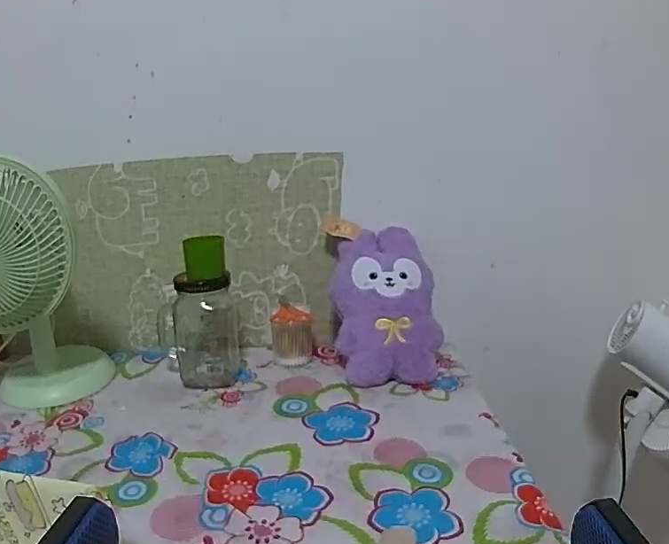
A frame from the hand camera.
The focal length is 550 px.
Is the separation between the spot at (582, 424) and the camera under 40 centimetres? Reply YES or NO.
NO
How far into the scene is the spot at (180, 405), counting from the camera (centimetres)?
The depth is 62.2 centimetres.
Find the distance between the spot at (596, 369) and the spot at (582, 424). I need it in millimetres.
The distance is about 109 millimetres.
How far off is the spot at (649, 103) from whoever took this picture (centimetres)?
The camera is 75.1 centimetres from the spot at (649, 103).
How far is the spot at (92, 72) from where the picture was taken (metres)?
Estimated at 0.694 metres.
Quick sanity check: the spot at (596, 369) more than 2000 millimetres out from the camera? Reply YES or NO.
NO
